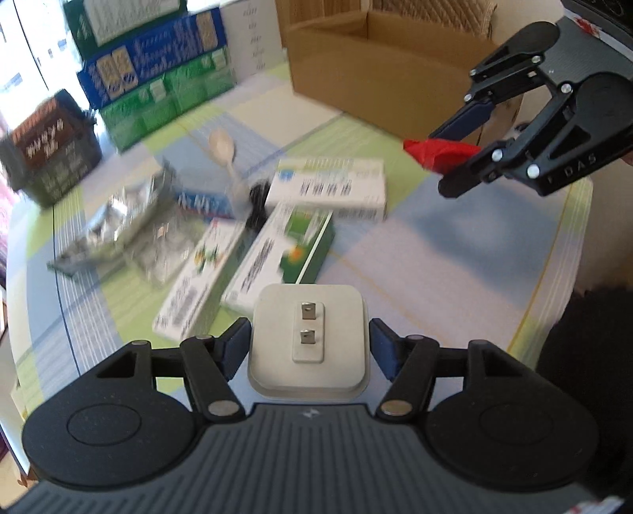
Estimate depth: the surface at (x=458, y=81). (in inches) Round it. 10in
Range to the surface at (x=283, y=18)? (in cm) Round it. 69cm
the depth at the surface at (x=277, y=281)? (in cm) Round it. 23cm
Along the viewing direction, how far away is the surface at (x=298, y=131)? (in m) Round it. 0.40m
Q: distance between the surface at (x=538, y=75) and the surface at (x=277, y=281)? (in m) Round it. 0.26m
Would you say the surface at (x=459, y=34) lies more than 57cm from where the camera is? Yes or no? no
